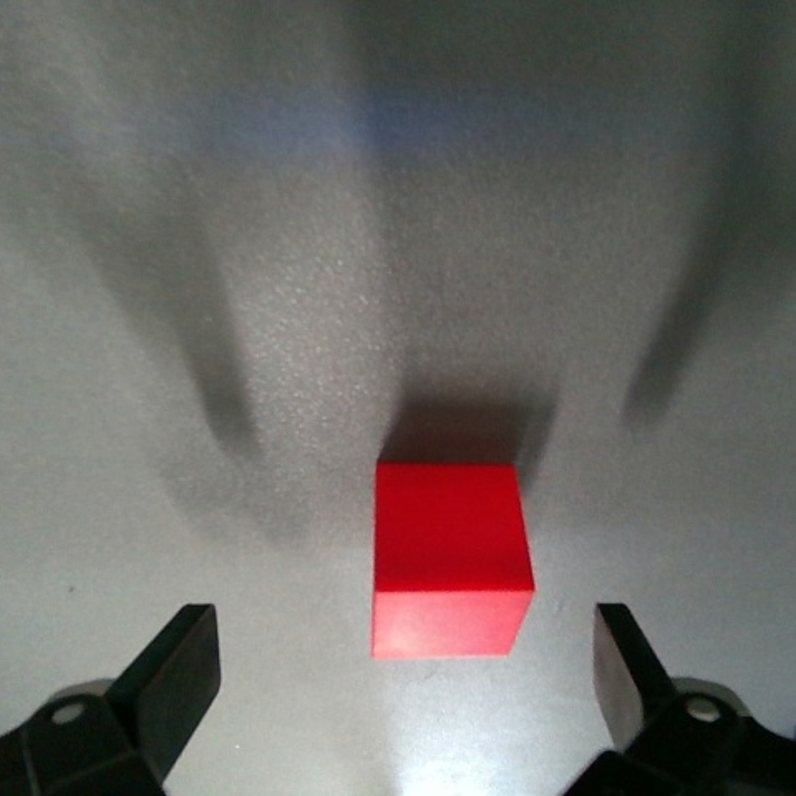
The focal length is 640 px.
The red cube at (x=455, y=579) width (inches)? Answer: Around 1.3 in across.
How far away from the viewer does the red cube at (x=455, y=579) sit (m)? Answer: 0.138 m or so.
